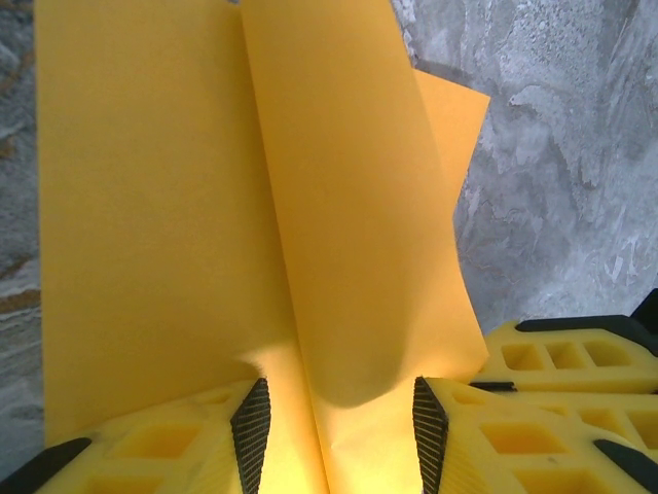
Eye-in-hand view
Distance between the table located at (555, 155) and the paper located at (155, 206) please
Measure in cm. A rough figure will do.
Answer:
16 centimeters
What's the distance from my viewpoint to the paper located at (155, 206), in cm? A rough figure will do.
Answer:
6 centimeters
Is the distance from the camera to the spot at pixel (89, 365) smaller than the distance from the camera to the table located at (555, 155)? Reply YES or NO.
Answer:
YES
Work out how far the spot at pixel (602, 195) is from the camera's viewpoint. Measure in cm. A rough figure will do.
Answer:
22 centimeters
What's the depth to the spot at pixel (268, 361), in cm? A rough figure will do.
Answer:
9 centimeters
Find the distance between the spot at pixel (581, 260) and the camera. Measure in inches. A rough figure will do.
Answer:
9 inches
